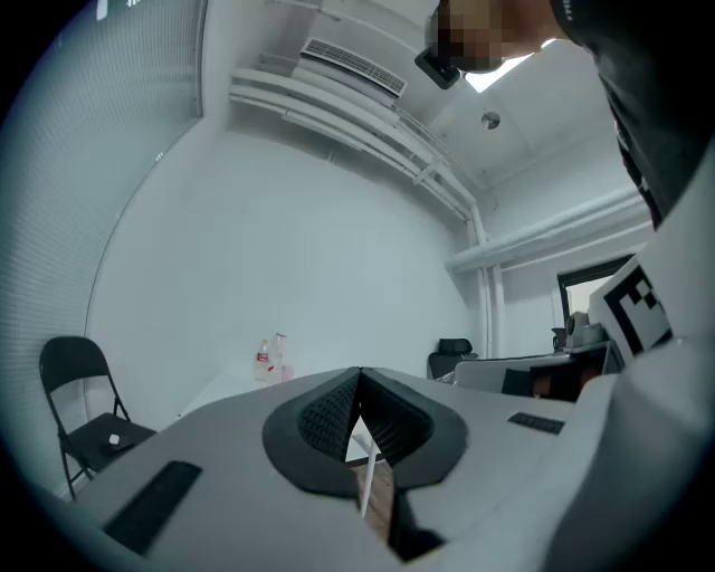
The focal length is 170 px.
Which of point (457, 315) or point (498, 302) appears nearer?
point (498, 302)

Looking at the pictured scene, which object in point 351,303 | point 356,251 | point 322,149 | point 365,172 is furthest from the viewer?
point 365,172

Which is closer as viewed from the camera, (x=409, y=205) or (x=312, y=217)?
(x=312, y=217)

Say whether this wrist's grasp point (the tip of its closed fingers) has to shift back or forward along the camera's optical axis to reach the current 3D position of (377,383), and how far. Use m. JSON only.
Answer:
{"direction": "back", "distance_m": 0.021}

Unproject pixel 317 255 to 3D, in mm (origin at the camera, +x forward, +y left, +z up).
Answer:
(1205, 305, 220)

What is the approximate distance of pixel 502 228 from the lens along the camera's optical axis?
1687mm

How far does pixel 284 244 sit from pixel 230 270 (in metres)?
0.396

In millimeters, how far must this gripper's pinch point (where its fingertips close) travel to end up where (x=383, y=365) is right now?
1259

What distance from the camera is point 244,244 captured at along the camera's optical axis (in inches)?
37.48

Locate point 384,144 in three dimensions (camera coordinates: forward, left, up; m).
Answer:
(1.279, -0.235, 1.300)

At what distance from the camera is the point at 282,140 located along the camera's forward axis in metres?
1.365

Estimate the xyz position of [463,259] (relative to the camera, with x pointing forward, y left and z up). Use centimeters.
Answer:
(175.5, -119.7, 29.5)

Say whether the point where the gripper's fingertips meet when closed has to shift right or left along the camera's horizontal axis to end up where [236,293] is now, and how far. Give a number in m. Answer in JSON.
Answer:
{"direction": "left", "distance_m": 0.729}

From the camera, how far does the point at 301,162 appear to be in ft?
4.586

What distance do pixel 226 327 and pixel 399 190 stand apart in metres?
2.422

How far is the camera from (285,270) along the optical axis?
1052 millimetres

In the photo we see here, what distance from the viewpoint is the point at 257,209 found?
1057mm

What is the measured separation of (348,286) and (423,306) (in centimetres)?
86.3

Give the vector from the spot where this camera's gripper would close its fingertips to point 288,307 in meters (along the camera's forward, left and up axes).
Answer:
(0.888, 0.448, -0.088)

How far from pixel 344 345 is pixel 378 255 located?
0.845 metres

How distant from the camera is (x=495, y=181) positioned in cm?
174.9

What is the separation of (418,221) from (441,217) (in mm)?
325

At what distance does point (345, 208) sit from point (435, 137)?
1313 millimetres

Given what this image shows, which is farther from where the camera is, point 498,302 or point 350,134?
point 498,302

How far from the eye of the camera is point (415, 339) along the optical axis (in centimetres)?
145.5

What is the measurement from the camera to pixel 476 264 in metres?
1.671

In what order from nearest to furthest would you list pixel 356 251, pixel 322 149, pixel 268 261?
pixel 268 261 < pixel 356 251 < pixel 322 149
